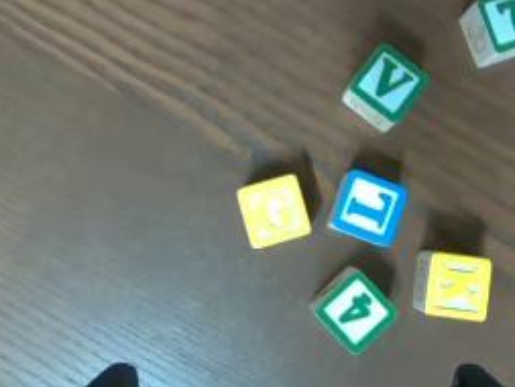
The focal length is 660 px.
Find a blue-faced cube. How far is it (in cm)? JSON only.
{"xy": [371, 198], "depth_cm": 32.3}
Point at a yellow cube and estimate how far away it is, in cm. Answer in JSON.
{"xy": [271, 200], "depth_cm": 32.2}
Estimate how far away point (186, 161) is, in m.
0.352
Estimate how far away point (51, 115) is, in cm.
35.2
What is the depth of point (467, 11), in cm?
34.8
